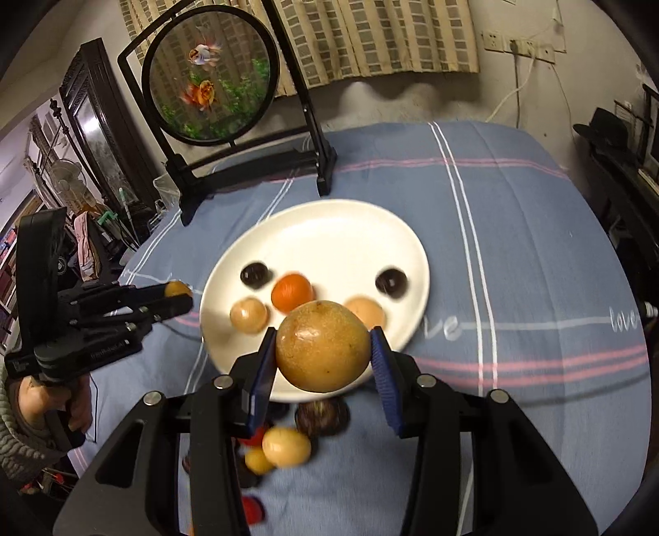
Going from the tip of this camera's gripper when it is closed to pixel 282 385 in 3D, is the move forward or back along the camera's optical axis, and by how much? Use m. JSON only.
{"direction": "forward", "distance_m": 0.076}

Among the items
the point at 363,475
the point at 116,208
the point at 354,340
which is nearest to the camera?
the point at 354,340

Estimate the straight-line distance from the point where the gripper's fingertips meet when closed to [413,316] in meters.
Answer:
0.10

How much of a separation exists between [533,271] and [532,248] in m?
0.03

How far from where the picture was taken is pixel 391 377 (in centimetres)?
7.8

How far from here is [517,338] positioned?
6.82 inches

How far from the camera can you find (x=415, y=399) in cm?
6.9

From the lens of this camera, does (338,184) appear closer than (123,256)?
Yes

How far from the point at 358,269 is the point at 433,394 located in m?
0.22

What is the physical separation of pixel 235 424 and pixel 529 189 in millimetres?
419

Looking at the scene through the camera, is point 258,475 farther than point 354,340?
Yes

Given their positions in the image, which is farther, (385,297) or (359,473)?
(385,297)

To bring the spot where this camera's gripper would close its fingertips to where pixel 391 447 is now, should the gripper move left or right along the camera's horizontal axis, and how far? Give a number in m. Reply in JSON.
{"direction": "right", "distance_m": 0.050}

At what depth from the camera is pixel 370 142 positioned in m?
0.48

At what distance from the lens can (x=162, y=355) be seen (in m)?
0.28

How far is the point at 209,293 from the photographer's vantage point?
28.9 cm

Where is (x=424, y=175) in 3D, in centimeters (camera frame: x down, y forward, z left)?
(-14.7, 35.4, -15.3)

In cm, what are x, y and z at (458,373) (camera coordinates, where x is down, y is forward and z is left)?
(8.8, 18.0, -11.1)

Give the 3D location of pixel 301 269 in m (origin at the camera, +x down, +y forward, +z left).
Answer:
(0.000, 0.309, 0.031)

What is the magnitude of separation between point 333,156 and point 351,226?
0.742 feet

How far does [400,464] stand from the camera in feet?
0.48

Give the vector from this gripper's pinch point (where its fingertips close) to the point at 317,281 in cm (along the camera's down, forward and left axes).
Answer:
(-2.2, 16.0, 1.2)

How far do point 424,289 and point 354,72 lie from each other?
94.1 centimetres

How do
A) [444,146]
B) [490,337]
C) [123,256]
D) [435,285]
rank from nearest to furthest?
[490,337] < [435,285] < [444,146] < [123,256]

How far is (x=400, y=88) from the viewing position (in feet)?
2.59

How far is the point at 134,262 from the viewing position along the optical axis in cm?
46.2

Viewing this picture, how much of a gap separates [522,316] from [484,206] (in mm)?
160
